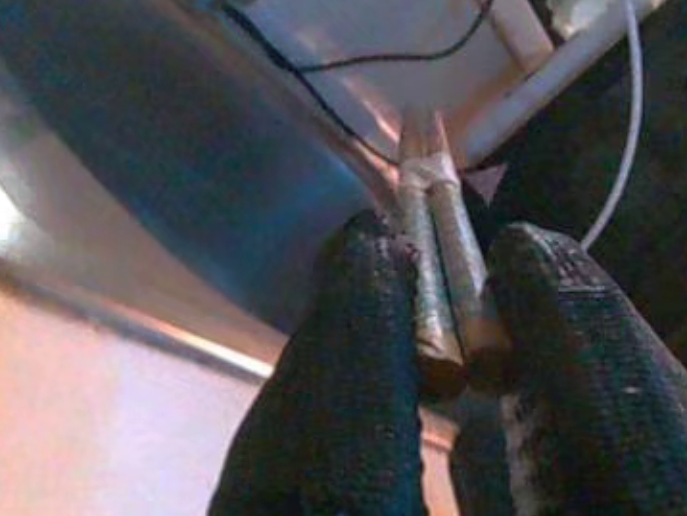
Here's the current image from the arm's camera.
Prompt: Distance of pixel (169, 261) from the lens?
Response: 235 millimeters

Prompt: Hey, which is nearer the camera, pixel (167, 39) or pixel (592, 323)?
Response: pixel (592, 323)

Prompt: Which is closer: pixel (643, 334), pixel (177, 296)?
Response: pixel (643, 334)

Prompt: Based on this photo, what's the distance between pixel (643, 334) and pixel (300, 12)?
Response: 658 millimeters

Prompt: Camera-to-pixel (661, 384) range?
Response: 68 millimeters

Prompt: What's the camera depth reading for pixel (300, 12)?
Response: 687 millimeters

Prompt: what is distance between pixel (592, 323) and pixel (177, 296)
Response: 164 millimeters

